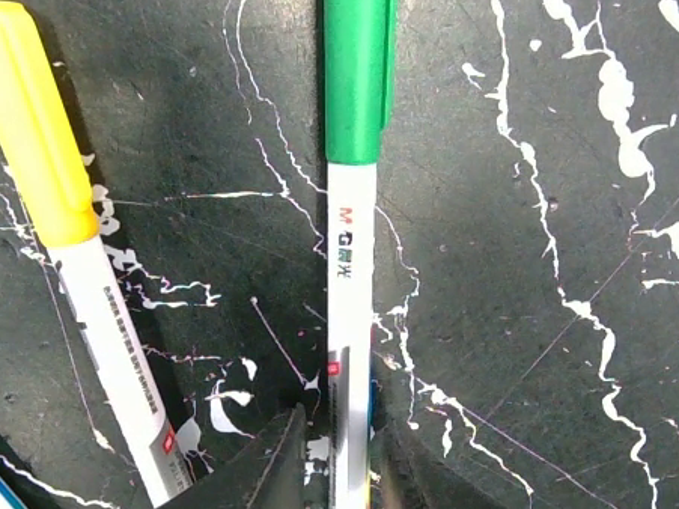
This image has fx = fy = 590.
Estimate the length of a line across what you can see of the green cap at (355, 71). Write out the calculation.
Real size ≈ 1.3 cm
Edges: (325, 71), (393, 71)
Apparent size = 393 - 325 = 68 px
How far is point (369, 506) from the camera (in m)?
0.168
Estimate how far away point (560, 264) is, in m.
0.147
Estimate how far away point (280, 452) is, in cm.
11.0
